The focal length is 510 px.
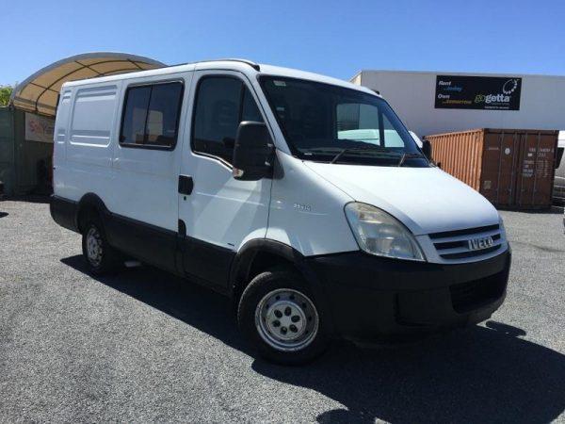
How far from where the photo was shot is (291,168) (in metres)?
3.67

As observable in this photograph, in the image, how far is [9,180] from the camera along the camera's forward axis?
51.9 feet

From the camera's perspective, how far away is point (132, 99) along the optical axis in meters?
5.52

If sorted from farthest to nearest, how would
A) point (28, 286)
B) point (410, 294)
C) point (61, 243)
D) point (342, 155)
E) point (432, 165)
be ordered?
1. point (61, 243)
2. point (28, 286)
3. point (432, 165)
4. point (342, 155)
5. point (410, 294)

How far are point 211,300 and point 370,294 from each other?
2.65 metres

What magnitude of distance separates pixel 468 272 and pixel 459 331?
4.69 ft

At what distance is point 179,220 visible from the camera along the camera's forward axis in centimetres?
469

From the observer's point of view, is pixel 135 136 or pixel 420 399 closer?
pixel 420 399

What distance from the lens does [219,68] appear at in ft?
14.2

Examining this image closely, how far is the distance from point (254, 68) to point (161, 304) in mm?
2635

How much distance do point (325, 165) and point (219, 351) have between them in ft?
5.65

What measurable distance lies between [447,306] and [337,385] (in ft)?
3.11

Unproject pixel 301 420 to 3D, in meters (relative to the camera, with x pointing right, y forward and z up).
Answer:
(0.12, 3.14, -1.28)

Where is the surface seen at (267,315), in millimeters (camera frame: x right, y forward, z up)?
(-110, 3855, -777)

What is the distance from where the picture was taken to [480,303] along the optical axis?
3.61m

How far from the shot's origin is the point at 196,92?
4.55 meters

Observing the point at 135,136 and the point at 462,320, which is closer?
the point at 462,320

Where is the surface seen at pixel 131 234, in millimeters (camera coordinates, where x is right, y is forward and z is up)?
(-1595, 5398, -233)

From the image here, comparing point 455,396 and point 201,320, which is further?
point 201,320

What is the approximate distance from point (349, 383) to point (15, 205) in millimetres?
12682

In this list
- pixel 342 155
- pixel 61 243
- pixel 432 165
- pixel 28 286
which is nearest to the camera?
pixel 342 155

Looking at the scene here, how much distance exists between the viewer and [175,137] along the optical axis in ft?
15.5

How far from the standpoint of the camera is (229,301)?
18.0 ft
